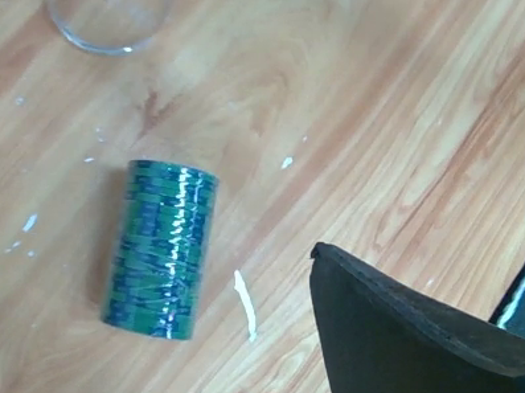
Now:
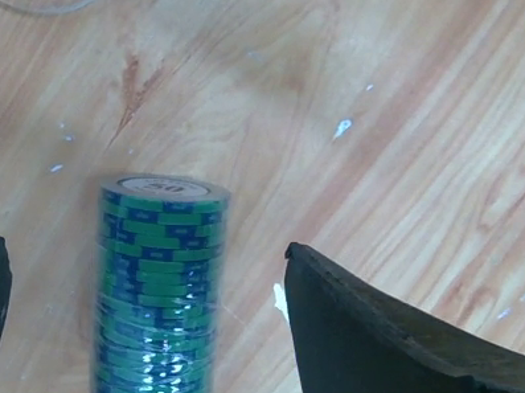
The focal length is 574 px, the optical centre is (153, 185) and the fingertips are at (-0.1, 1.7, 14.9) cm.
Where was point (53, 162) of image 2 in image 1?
[87, 154]
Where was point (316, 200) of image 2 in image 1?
[269, 209]
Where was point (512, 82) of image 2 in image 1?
[392, 150]
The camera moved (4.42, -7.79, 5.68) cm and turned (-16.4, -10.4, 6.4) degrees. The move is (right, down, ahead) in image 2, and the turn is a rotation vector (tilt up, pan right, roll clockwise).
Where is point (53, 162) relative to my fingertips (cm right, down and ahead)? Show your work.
In image 1: (87, 154)
Lens distortion: small
With the camera's turn undone = (87, 154) rotated by (16.4, 10.4, -6.4) degrees = (178, -15)
Disparity in y = -15 - 162 = -177 px
Pixels from centre = -15 - 185 = -200 px
Depth = (focal length · move down - pixels from centre · move ahead) / disparity = (574 · (-7.79) - (-200) · 5.68) / (-177) = (-4471.46 - (-1136)) / (-177) = -3335.46 / (-177) = 18.8 cm
Right of the camera = (x - centre x) · depth / focal length = (53 - 153) · 18.8 / 574 = -3.3 cm
Down from the camera = (y - centre y) · depth / focal length = (162 - 185) · 18.8 / 574 = -0.8 cm
Offset = (right, down, depth) - fingertips = (-3.3, -0.8, 18.8) - (-0.1, 1.7, 14.9) = (-3.2, -2.5, 3.9) cm
Between the fingers? no
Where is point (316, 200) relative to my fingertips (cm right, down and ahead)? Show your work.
In image 1: (269, 209)
Lens distortion: small
With the camera's turn undone = (269, 209) rotated by (16.4, 10.4, -6.4) degrees = (382, 17)
Disparity in y = 17 - 200 = -183 px
Pixels from centre = 17 - 185 = -168 px
Depth = (focal length · move down - pixels from centre · move ahead) / disparity = (574 · (-7.79) - (-168) · 5.68) / (-183) = (-4471.46 - (-954.24)) / (-183) = -3517.22 / (-183) = 19.2 cm
Right of the camera = (x - centre x) · depth / focal length = (316 - 153) · 19.2 / 574 = 5.5 cm
Down from the camera = (y - centre y) · depth / focal length = (200 - 185) · 19.2 / 574 = 0.5 cm
Offset = (right, down, depth) - fingertips = (5.5, 0.5, 19.2) - (-0.1, 1.7, 14.9) = (5.6, -1.2, 4.3) cm
Between the fingers? no
